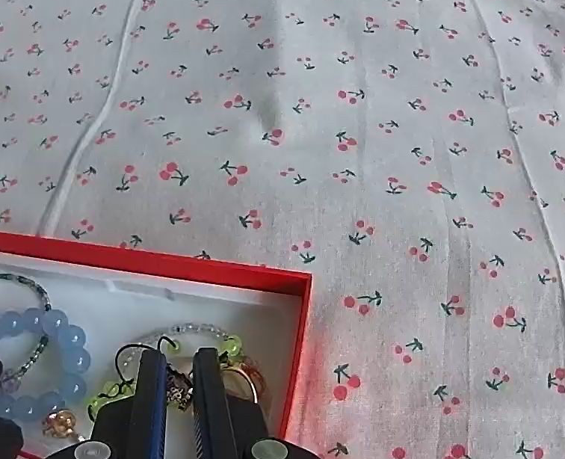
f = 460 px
Range to the bedsheet at [403, 139]?
(1) 287 mm
(2) 147 mm
(1) 287 mm
Am I right that pixel [413, 37] is closer to the camera than pixel [91, 271], or not?
(1) No
(2) Yes
(1) No
From the bedsheet at [403, 139], how far is pixel [296, 47]?
(1) 205 mm
(2) 102 mm
(2) 102 mm
I need to know: is pixel [306, 152] over 100 mm from the camera?
(1) Yes
(2) No
(1) Yes
How far from the camera would you say pixel [296, 47] is?
(1) 315 mm
(2) 561 mm
(3) 177 mm
(1) 315 mm
Give an estimate of the distance between pixel [523, 308] and pixel [91, 271].
(1) 460 mm
(2) 212 mm
(2) 212 mm
distance pixel [31, 41] and pixel [306, 152]
(1) 502 mm
(2) 273 mm
(2) 273 mm
Who's farther from the camera here, pixel [523, 308] or pixel [486, 107]?
(1) pixel [523, 308]
(2) pixel [486, 107]
(2) pixel [486, 107]
